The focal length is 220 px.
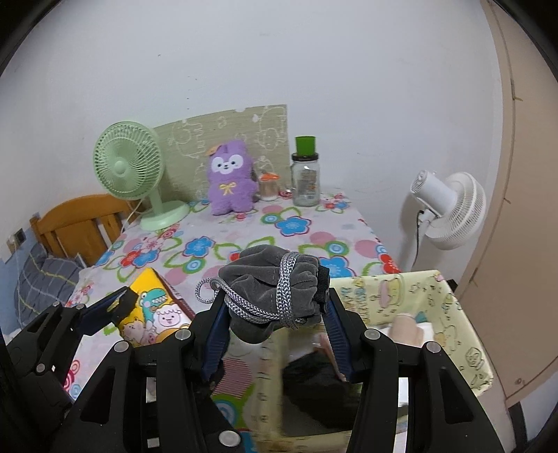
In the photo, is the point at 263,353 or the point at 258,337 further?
the point at 263,353

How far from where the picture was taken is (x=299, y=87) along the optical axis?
51.8cm

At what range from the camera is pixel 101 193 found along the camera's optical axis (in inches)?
25.01

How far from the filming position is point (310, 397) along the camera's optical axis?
147mm

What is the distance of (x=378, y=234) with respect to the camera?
2.623 feet

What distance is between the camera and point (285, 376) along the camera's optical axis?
6.52 inches

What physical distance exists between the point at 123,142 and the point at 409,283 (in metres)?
0.60

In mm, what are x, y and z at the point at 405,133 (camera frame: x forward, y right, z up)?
(583, 445, 366)

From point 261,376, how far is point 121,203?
0.80 meters

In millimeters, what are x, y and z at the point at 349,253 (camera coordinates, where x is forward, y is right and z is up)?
(392, 137, -27)

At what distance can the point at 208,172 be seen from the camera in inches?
22.92

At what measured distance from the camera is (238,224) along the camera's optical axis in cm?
52.2

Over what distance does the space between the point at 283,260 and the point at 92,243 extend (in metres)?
1.07

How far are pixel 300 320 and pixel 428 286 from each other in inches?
7.61

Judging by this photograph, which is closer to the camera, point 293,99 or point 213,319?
point 213,319

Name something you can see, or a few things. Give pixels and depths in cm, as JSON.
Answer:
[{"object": "drawstring pouch", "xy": [270, 296], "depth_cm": 10.1}, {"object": "pale yellow fabric bin", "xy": [450, 314], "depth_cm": 15.5}]

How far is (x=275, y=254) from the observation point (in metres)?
0.11

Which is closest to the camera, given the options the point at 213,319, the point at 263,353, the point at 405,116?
the point at 213,319
